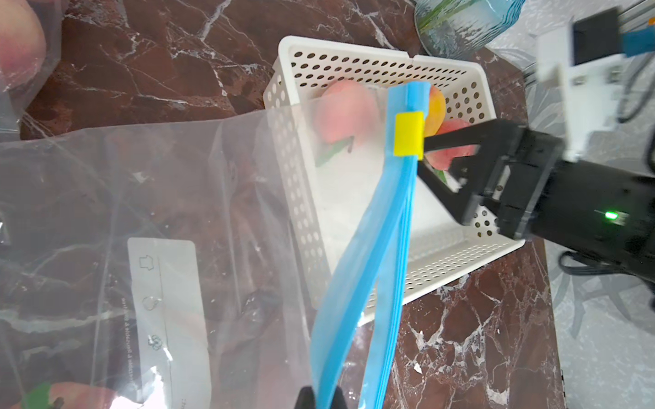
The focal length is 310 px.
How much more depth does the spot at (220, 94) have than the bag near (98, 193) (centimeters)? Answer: Around 7.6 centimetres.
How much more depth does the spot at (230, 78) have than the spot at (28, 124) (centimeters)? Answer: Around 10.1 centimetres.
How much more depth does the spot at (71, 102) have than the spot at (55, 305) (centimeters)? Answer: Around 3.5 centimetres.
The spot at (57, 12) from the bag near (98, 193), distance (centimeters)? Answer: Around 13.5 centimetres.
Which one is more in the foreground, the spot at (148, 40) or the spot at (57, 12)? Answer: The spot at (57, 12).
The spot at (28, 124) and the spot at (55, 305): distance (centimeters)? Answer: Around 13.4 centimetres.
